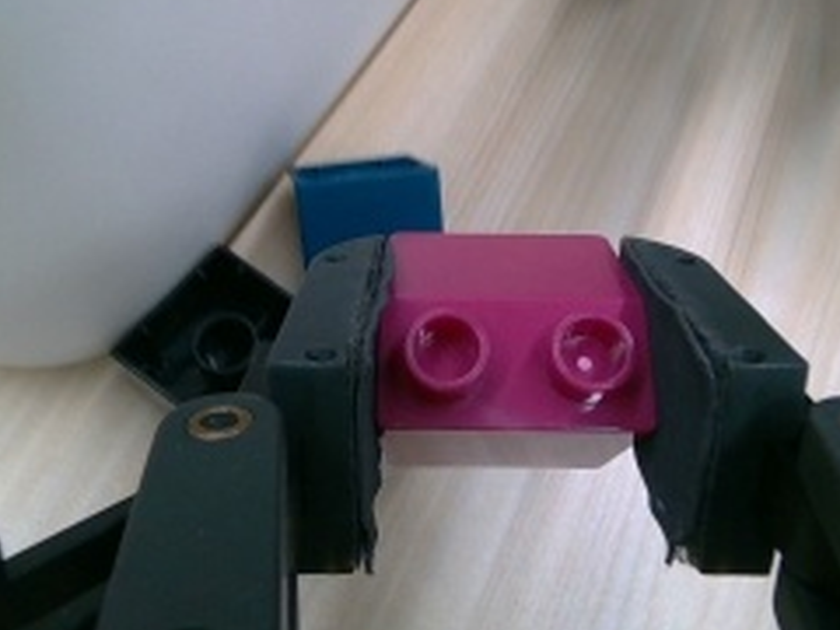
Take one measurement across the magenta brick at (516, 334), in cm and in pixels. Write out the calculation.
Actual span ~ 3.1 cm
Edges: (516, 236), (516, 463)
Span in the image = 463 - 236 = 227 px
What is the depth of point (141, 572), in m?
0.05
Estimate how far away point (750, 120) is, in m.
0.23
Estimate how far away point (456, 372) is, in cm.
8.7
